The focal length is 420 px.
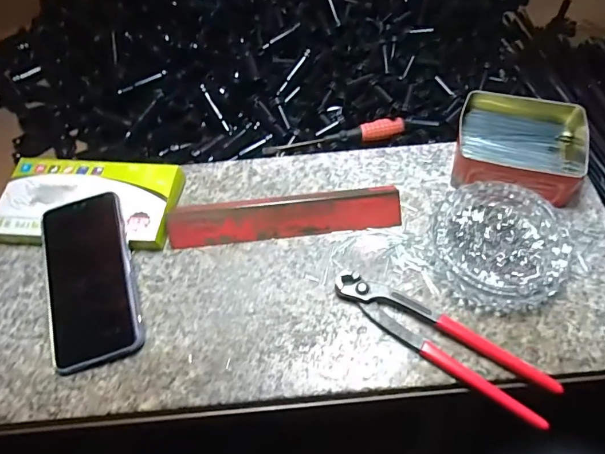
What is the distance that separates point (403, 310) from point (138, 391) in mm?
236

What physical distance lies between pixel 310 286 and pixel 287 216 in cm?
7.5

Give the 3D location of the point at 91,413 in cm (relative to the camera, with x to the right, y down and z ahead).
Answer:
(-17.3, 15.3, 36.2)

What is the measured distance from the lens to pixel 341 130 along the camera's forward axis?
1.584ft

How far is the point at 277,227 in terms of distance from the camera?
42.4cm

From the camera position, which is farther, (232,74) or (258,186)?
(232,74)

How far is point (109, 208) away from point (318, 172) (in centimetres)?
21.5

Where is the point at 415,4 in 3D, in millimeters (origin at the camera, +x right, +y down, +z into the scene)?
(155, -303, 558)

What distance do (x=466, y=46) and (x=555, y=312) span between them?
0.372m

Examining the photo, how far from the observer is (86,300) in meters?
0.412

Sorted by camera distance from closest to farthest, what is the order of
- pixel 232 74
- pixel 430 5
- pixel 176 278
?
1. pixel 176 278
2. pixel 232 74
3. pixel 430 5

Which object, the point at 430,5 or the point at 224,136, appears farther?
the point at 430,5

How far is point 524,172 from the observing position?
0.392m

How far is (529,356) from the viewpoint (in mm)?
339

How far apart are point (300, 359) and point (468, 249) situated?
0.609ft

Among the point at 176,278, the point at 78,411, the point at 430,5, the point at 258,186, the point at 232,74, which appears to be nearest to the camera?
the point at 78,411

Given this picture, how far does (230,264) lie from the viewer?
1.373ft

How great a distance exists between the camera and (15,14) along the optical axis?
32.81 inches

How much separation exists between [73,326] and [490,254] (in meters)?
0.389

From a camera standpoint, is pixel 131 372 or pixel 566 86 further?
pixel 566 86

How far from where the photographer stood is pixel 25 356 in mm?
393

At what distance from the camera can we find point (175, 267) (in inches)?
16.64

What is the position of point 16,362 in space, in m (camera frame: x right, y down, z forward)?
(-0.250, 0.119, 0.392)
